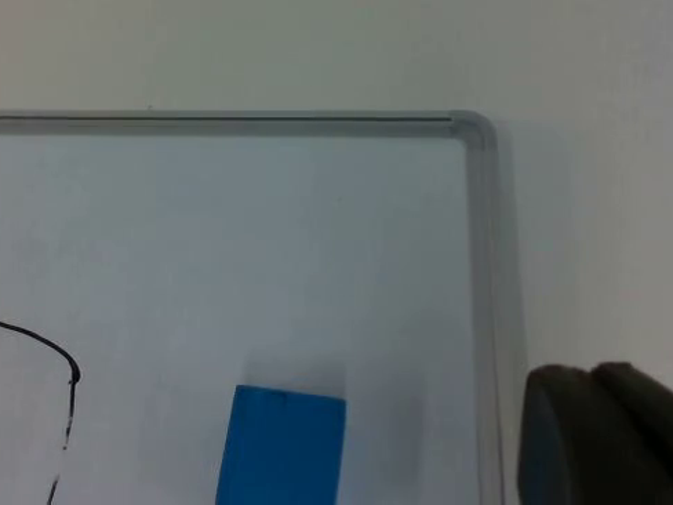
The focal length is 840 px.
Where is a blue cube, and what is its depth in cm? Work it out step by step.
Pixel: (280, 447)
Opposite edges: (225, 443), (341, 458)
Size in the image = √((341 - 225)² + (458 - 443)²) = 117 px
Real size ≈ 4.9 cm
Distance from the camera = focal length · real size / size in the image = 840 · 4.9 / 117 = 35.2 cm
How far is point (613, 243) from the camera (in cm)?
43.8
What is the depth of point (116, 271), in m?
0.460
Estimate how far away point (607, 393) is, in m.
0.107
